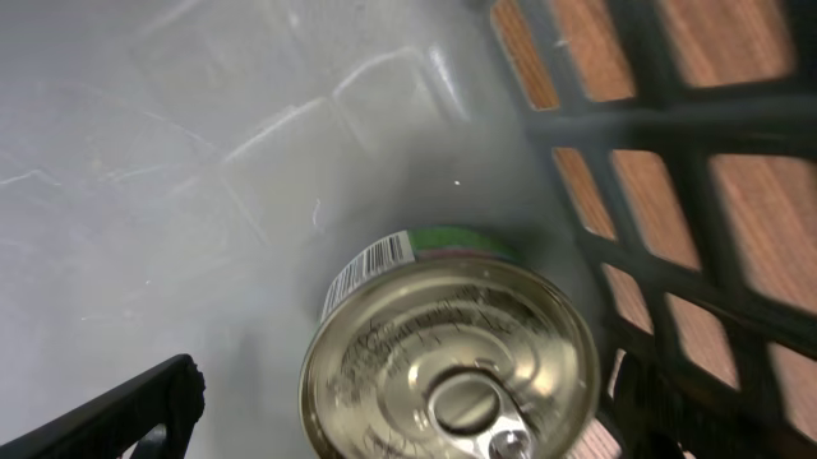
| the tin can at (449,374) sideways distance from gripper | right 11 mm |
